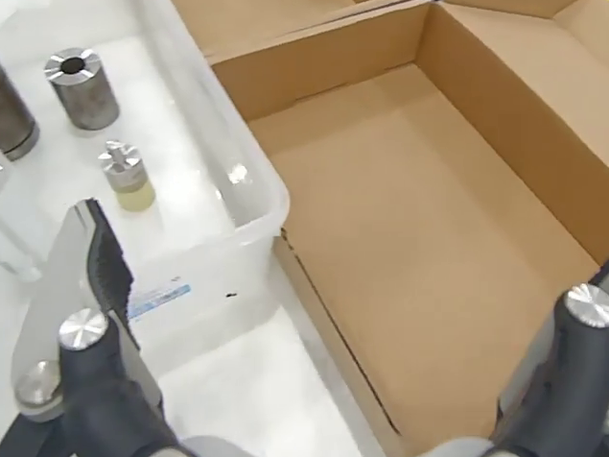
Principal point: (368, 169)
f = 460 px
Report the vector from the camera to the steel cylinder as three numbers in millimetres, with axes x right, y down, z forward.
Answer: (-199, -59, 326)
